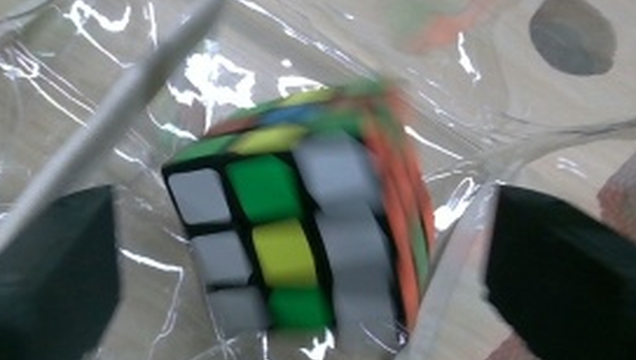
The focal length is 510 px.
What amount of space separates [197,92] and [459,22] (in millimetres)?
151

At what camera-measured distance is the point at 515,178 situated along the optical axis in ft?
0.878

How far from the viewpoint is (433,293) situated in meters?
0.241

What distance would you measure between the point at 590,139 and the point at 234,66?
7.45 inches

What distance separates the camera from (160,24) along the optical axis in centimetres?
25.7

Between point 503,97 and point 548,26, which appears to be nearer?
point 503,97

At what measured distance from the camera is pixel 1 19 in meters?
0.241

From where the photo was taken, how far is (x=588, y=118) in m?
0.287

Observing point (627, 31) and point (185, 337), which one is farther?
point (627, 31)

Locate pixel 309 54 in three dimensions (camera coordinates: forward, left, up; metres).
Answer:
(0.266, 0.005, 0.065)

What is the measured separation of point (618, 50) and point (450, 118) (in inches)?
4.45

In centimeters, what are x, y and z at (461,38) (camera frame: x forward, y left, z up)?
(28.9, -7.7, 7.7)

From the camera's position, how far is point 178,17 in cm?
26.0

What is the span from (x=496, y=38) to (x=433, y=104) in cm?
5.8

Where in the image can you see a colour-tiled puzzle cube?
(295, 239)

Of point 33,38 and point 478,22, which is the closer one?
point 33,38

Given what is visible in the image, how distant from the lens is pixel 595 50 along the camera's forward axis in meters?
0.302

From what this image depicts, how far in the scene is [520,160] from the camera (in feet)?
0.890
